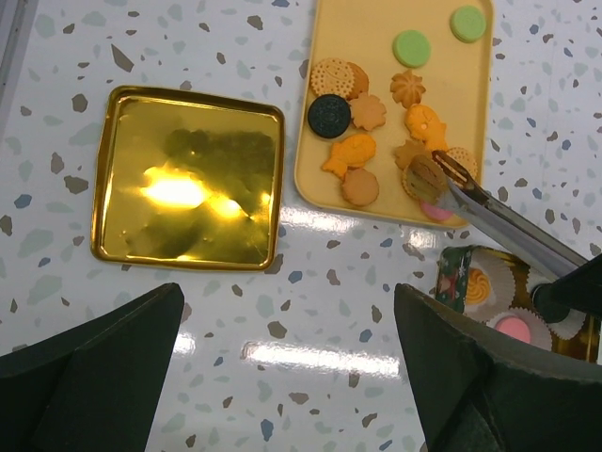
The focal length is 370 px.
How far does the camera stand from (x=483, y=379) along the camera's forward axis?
76 mm

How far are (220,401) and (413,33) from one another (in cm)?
45.8

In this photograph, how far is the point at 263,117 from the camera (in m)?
0.390

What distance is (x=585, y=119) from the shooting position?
1.572 feet

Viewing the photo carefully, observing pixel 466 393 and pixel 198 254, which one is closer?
pixel 466 393

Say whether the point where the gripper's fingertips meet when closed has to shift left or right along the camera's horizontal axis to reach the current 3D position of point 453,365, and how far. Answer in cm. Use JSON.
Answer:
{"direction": "right", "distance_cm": 4.5}

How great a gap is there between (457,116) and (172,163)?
1.088 ft

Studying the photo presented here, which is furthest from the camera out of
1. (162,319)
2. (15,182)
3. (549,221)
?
(549,221)

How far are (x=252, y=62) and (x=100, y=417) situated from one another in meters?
0.383

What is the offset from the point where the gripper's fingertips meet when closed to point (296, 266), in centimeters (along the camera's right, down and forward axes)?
(-0.3, 1.5, 23.9)

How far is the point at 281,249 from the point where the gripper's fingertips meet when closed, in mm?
238

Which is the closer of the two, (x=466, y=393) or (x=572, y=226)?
(x=466, y=393)

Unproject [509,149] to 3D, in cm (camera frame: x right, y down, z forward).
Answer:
(25.1, -9.9, 45.2)

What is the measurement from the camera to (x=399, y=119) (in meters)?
0.422

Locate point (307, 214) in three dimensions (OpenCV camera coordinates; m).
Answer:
(0.000, -0.016, 0.394)

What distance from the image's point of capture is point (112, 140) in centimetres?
35.9

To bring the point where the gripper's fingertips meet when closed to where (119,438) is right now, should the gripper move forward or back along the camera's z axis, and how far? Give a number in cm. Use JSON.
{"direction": "back", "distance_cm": 5.1}

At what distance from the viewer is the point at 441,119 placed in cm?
43.3

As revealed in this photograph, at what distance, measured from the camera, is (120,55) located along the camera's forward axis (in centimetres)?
37.0

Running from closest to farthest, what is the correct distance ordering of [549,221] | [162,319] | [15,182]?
[162,319]
[15,182]
[549,221]

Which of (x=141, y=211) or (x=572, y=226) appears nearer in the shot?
(x=141, y=211)

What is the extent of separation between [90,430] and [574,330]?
1.606 feet

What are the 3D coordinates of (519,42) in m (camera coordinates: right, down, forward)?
(0.275, -0.241, 0.469)

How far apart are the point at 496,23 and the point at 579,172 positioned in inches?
8.70

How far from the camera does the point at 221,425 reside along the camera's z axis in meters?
0.359

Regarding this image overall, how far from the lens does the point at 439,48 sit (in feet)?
1.450
